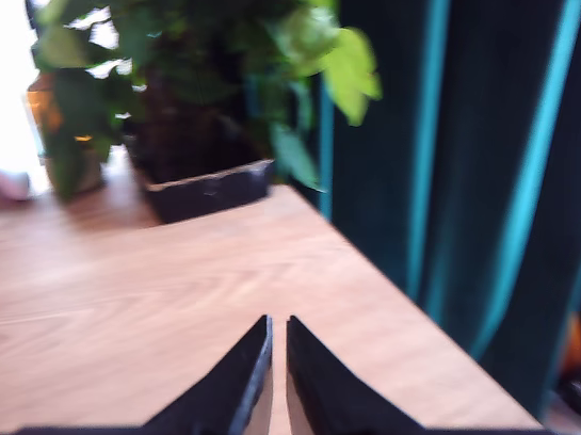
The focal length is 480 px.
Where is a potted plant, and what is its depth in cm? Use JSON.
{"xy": [204, 92], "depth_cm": 43.3}
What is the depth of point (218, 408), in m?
0.083
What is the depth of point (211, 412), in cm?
8.2
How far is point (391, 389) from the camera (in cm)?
27.8
